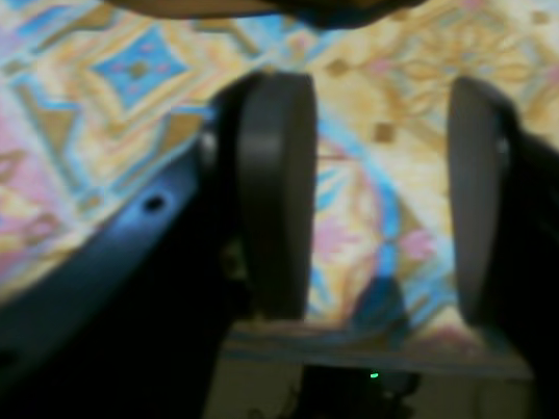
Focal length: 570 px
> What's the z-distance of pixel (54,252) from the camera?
approximately 207 millimeters
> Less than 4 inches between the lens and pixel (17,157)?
no
